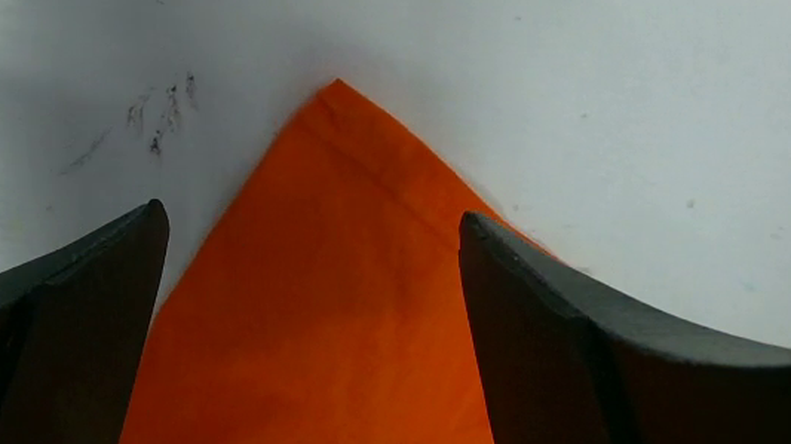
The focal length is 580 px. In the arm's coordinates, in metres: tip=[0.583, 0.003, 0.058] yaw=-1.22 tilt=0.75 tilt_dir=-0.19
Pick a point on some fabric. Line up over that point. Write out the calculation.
Fabric: at (309, 374)
Going straight down, the gripper lands at: (269, 185)
Gap right in the picture ≈ 0.014 m
Gap up in the picture ≈ -0.072 m
Picture right, in the arm's axes = (cos(yaw), sin(yaw)) = (cos(-1.22), sin(-1.22)) = (0.344, -0.939)
Picture up, in the arm's axes = (-sin(yaw), cos(yaw)) = (0.939, 0.344)
Move = gap right × picture right + gap up × picture up = 0.014 × (0.344, -0.939) + (-0.072) × (0.939, 0.344) = (-0.063, -0.038) m
Goal = tip + move = (0.583, 0.003) + (-0.063, -0.038) = (0.520, -0.035) m
Length of the move = √((-0.063)² + (-0.038)²) = 0.074 m
Lined up already (within 0.02 m)? 0.074 ≥ 0.02, so no
